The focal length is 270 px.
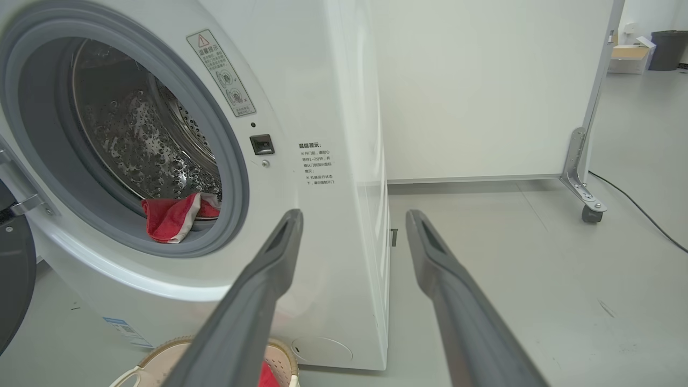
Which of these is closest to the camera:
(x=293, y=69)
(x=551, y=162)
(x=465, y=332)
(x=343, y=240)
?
(x=465, y=332)

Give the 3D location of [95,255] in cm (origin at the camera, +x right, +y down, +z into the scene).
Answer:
(-40.3, 7.5, 42.3)

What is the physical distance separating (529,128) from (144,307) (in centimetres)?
104.3

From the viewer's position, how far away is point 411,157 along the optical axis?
877mm

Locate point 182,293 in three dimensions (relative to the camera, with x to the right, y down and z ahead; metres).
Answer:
(-0.257, 0.136, 0.424)

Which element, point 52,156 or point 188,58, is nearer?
point 188,58

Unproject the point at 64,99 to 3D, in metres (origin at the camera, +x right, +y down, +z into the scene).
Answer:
(-0.378, -0.151, 0.346)

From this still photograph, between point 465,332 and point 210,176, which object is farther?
point 210,176

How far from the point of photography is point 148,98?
0.609 meters

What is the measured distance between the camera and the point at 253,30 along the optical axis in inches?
8.08

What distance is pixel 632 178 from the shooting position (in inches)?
33.37

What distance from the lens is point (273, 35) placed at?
8.05 inches

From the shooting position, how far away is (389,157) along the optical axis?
0.889m

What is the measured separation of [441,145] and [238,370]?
0.887 metres

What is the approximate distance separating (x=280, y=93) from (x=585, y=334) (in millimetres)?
680

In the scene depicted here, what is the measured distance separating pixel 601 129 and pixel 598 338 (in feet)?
3.922

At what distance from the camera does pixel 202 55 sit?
233 mm

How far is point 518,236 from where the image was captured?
727mm

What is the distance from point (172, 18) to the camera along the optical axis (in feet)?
0.718

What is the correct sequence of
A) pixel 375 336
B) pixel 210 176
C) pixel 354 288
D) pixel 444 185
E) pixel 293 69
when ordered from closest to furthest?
pixel 293 69 → pixel 354 288 → pixel 375 336 → pixel 210 176 → pixel 444 185

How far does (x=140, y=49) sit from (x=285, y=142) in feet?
0.507

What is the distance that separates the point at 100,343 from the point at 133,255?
1.430 feet

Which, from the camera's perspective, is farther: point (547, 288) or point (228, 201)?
point (547, 288)
